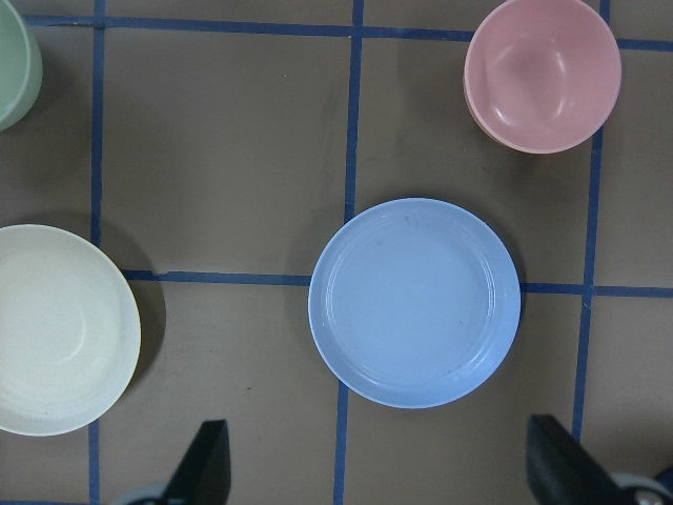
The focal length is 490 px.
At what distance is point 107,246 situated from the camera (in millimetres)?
474

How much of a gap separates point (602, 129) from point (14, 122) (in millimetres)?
553

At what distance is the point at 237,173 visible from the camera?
47.2cm

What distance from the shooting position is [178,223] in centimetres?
47.4

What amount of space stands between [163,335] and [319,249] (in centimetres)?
17.5

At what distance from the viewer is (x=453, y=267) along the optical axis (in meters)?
0.48

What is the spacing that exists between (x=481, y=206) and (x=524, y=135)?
3.03 inches

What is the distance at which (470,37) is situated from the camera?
467mm

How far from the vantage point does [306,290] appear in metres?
0.48

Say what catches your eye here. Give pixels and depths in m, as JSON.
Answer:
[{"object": "blue plate", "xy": [414, 300], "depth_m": 0.479}]

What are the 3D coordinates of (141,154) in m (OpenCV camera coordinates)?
(-0.194, -0.092, 0.469)

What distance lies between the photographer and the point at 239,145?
0.47 metres

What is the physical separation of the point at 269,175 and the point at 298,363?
188 millimetres

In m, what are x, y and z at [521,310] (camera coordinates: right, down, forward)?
(0.178, 0.062, 0.486)

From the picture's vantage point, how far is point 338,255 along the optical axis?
0.47 m
